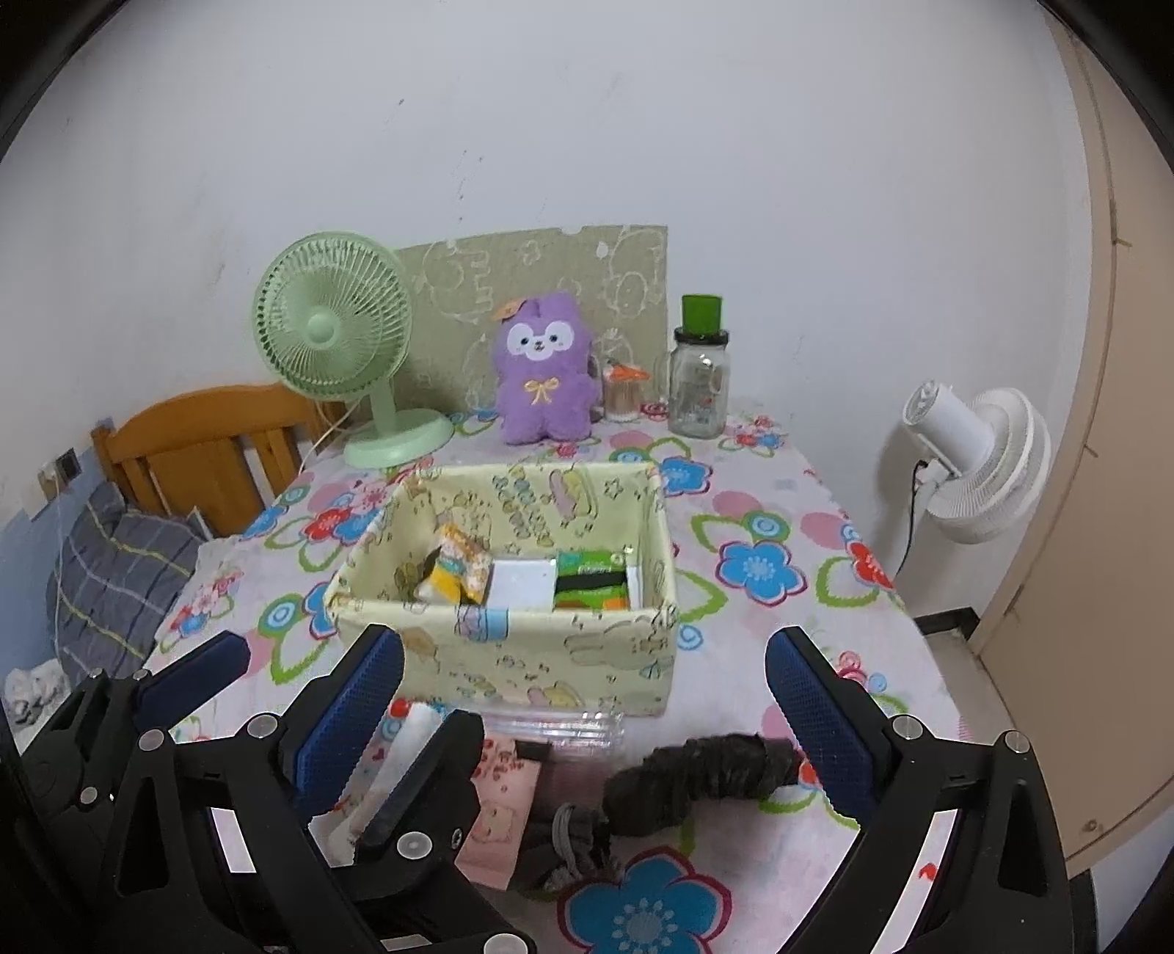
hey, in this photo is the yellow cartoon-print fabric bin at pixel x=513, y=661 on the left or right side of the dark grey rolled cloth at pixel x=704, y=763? Left.
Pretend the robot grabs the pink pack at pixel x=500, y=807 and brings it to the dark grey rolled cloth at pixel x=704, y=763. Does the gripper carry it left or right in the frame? Right.
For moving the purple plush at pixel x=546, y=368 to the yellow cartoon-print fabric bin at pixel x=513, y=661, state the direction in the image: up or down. Down.
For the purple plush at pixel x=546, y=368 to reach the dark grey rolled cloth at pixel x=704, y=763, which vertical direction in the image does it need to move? Down.
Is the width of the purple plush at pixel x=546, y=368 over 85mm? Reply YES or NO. YES.
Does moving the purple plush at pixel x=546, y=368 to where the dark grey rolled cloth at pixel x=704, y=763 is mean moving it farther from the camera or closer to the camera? Closer.
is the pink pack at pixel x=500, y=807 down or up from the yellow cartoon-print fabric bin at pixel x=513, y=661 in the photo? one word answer Down.
